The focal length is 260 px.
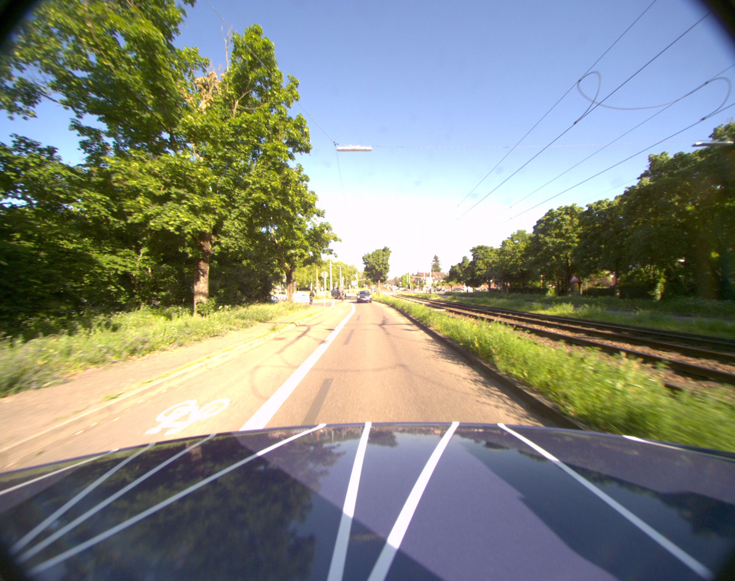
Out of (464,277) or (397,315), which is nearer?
(397,315)

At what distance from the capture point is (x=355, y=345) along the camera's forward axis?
805cm

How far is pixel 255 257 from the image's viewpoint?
2349 centimetres

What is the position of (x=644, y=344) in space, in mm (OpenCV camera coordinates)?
(8540, 1581, 8008)

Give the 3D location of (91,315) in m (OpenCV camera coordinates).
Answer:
(-10.88, 0.86, 10.11)

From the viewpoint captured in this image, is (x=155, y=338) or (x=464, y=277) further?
(x=464, y=277)

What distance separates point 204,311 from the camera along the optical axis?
9938 millimetres

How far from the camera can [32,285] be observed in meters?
8.05

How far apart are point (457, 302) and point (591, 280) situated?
35744mm

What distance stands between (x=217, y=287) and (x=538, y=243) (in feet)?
124

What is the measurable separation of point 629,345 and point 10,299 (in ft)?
62.6

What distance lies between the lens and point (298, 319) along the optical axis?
48.0ft

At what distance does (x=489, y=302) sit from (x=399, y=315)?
10.8m

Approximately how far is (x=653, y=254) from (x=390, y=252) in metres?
31.1

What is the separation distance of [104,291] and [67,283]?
1259mm

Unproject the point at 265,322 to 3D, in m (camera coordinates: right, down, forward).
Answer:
(-4.92, 1.39, 12.30)

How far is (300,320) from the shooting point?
46.2 feet

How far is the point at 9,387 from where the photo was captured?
3673 mm

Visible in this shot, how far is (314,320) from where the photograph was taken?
1535 centimetres

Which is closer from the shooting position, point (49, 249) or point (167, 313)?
point (49, 249)

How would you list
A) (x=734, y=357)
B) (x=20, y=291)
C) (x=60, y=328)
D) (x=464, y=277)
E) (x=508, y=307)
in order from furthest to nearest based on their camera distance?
(x=464, y=277) → (x=508, y=307) → (x=60, y=328) → (x=20, y=291) → (x=734, y=357)

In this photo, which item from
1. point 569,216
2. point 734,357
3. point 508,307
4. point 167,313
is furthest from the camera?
point 569,216

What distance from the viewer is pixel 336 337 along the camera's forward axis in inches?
366
